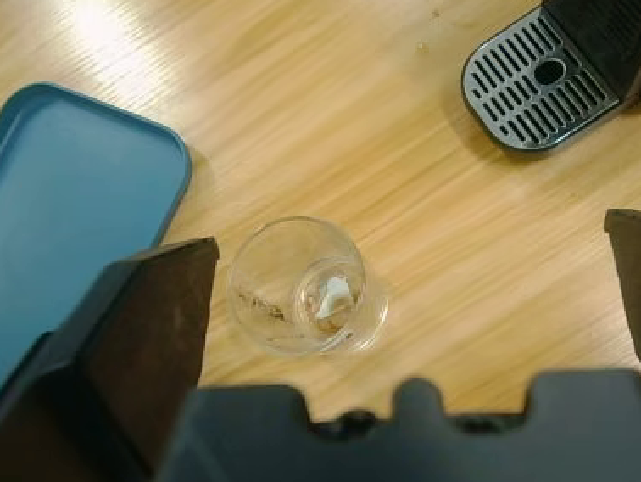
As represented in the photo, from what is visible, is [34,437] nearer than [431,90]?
Yes

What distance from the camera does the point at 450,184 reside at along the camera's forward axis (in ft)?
1.09

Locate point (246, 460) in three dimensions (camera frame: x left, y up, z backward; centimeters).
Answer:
(0.7, -2.2, -5.0)

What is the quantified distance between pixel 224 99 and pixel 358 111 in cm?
10.3

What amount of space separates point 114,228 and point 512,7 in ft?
1.07

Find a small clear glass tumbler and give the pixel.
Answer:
(309, 287)

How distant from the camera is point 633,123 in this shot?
0.30 m

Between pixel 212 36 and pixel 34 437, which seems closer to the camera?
pixel 34 437

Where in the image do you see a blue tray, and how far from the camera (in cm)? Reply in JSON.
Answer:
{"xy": [39, 235], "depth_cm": 41.5}

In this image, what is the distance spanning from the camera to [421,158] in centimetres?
34.2

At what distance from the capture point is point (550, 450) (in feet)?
0.15

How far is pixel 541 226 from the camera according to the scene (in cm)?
30.6

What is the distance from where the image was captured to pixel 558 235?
30.1 centimetres

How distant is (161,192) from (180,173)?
1.9 cm

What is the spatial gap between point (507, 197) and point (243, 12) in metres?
0.25

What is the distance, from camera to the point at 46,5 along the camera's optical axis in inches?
18.43

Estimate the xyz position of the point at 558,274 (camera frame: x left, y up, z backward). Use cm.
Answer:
(-14.9, -2.0, -29.6)

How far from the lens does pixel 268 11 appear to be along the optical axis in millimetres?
406

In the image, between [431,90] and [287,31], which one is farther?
[287,31]
